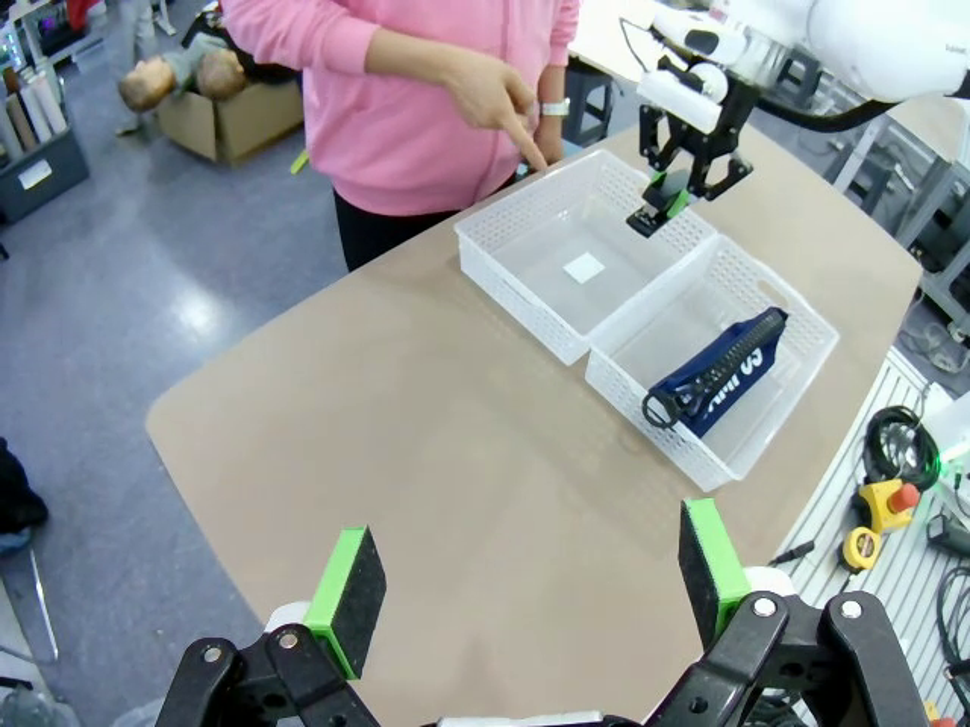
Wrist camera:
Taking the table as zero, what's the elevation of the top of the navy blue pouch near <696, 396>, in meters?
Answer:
0.098
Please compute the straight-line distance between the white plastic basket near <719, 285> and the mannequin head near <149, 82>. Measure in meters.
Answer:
2.294
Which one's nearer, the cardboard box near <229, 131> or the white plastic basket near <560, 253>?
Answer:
white plastic basket
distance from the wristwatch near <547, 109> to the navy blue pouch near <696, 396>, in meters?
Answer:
0.594
